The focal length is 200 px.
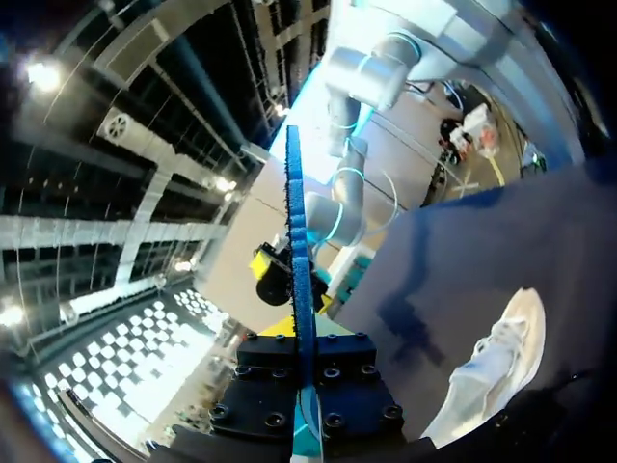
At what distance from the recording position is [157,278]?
17.761 feet

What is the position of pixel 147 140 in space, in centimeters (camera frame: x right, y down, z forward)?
(-299.9, -181.7, 265.8)

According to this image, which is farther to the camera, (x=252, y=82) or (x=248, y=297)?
(x=252, y=82)

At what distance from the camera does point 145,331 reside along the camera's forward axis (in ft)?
14.314

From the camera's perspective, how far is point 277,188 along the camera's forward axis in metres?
2.198

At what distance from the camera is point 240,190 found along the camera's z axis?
22.484ft

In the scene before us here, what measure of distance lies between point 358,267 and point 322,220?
150.4 centimetres

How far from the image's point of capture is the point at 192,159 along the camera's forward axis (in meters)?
4.229

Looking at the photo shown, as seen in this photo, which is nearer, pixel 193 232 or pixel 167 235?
pixel 167 235

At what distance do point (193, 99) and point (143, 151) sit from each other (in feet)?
5.365

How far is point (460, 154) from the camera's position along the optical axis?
1.769 metres

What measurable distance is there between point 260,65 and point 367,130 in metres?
4.093

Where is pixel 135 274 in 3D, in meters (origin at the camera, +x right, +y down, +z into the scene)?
(-5.011, 1.112, 4.333)

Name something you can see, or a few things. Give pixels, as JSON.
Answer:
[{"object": "blue insole", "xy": [298, 251]}, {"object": "shoe", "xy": [492, 370]}]

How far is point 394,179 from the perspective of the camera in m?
2.156

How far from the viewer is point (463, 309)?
334mm

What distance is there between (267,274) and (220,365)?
680.7 centimetres

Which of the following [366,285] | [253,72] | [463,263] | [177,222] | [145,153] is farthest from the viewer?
[177,222]
